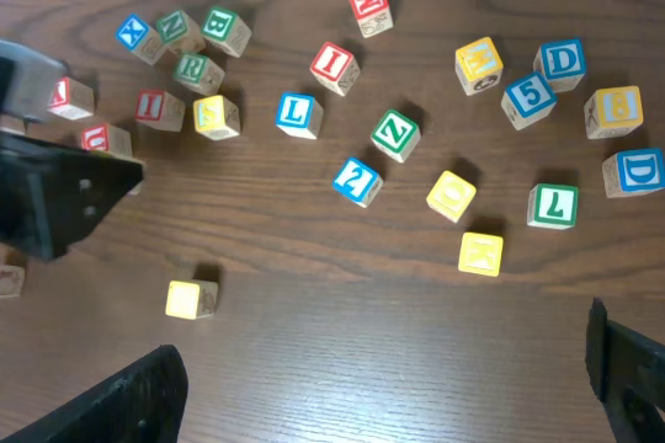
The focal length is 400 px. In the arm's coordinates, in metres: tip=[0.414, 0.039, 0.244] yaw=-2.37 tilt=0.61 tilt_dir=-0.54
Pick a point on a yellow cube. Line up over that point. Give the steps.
Yellow cube: at (479, 256)
Going straight down, the gripper lands at: (426, 306)
Gap right in the picture ≈ 0.043 m
Gap up in the picture ≈ 0.039 m
Picture right, in the arm's axes = (cos(yaw), sin(yaw)) = (cos(-2.37), sin(-2.37)) = (-0.717, -0.697)
Picture up, in the arm's axes = (-sin(yaw), cos(yaw)) = (0.697, -0.717)
Move = gap right × picture right + gap up × picture up = 0.043 × (-0.717, -0.697) + 0.039 × (0.697, -0.717) = (-0.004, -0.058) m
Goal = tip + move = (0.414, 0.039) + (-0.004, -0.058) = (0.410, -0.019) m
Distance to move = √((-0.004)² + (-0.058)²) = 0.058 m
Already lined up (within 0.02 m)? 0.058 ≥ 0.02, so no
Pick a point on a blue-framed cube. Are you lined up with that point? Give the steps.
Blue-framed cube: at (358, 182)
Going straight down, the gripper lands at: (426, 306)
Gap right in the picture ≈ -0.052 m
Gap up in the picture ≈ 0.101 m
Picture right, in the arm's axes = (cos(yaw), sin(yaw)) = (cos(-2.37), sin(-2.37)) = (-0.717, -0.697)
Picture up, in the arm's axes = (-sin(yaw), cos(yaw)) = (0.697, -0.717)
Move = gap right × picture right + gap up × picture up = -0.052 × (-0.717, -0.697) + 0.101 × (0.697, -0.717) = (0.108, -0.036) m
Goal = tip + move = (0.414, 0.039) + (0.108, -0.036) = (0.522, 0.003) m
Distance to move = √(0.108² + (-0.036)²) = 0.114 m
Lined up (within 0.02 m)? 0.114 ≥ 0.02, so no
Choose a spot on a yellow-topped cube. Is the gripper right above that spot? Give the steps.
Yellow-topped cube: at (217, 112)
Going straight down, the gripper lands at: (426, 306)
Gap right in the picture ≈ -0.184 m
Gap up in the picture ≈ 0.171 m
Picture right, in the arm's axes = (cos(yaw), sin(yaw)) = (cos(-2.37), sin(-2.37)) = (-0.717, -0.697)
Picture up, in the arm's axes = (-sin(yaw), cos(yaw)) = (0.697, -0.717)
Move = gap right × picture right + gap up × picture up = -0.184 × (-0.717, -0.697) + 0.171 × (0.697, -0.717) = (0.251, 0.006) m
Goal = tip + move = (0.414, 0.039) + (0.251, 0.006) = (0.665, 0.045) m
Distance to move = √(0.251² + 0.006²) = 0.251 m
Lined up (within 0.02 m)? 0.251 ≥ 0.02, so no
